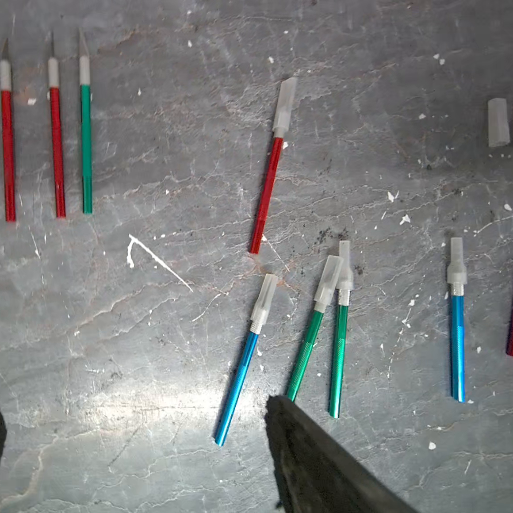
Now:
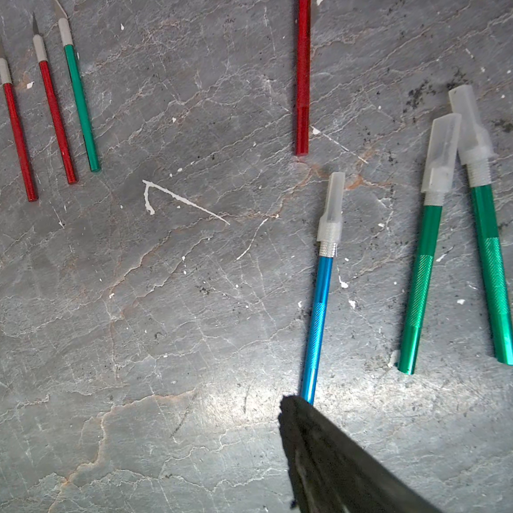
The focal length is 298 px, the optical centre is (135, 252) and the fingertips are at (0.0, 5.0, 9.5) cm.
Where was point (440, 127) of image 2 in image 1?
[332, 262]
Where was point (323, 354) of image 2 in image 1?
[238, 402]
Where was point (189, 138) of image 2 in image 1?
[176, 212]
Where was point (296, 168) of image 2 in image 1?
[247, 261]
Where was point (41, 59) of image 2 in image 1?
[53, 84]
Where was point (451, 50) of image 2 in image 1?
[344, 214]
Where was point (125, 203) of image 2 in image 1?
[109, 251]
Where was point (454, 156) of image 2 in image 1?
[335, 284]
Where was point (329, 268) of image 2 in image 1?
[255, 341]
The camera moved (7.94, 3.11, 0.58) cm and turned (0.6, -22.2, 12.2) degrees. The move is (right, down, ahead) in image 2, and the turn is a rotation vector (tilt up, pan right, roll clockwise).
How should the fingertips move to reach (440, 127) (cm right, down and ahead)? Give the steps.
In image 1: (332, 262)
Lens distortion: small
Without the rotation = (332, 262) rotated by (-0.6, 22.2, -12.2) degrees = (566, 193)
Disparity in x = 566 - 440 = 126 px
Pixels from centre = 566 - 135 = 431 px
Depth = (focal length * move right - pixels from centre * move ahead) / disparity = (298 * 7.94 - 431 * 0.58) / 126 = (2366.12 - 249.98) / 126 = 2116.14 / 126 = 16.8 cm
Right of the camera: about 17.3 cm
Down from the camera: about -6.6 cm
Offset = (right, down, depth) - fingertips = (17.3, -6.6, 16.8) - (0.0, 5.0, 9.5) = (17.3, -11.6, 7.3) cm
Is that point where the fingertips would close? no
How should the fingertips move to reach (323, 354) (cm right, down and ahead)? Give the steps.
In image 1: (238, 402)
Lens distortion: small
Without the rotation = (238, 402) rotated by (-0.6, 22.2, -12.2) degrees = (441, 403)
Disparity in x = 441 - 323 = 118 px
Pixels from centre = 441 - 135 = 306 px
Depth = (focal length * move right - pixels from centre * move ahead) / disparity = (298 * 7.94 - 306 * 0.58) / 118 = (2366.12 - 177.48) / 118 = 2188.64 / 118 = 18.5 cm
Right of the camera: about 11.6 cm
Down from the camera: about 5.9 cm
Offset = (right, down, depth) - fingertips = (11.6, 5.9, 18.5) - (0.0, 5.0, 9.5) = (11.6, 0.9, 9.0) cm
Is that point where the fingertips would close? no
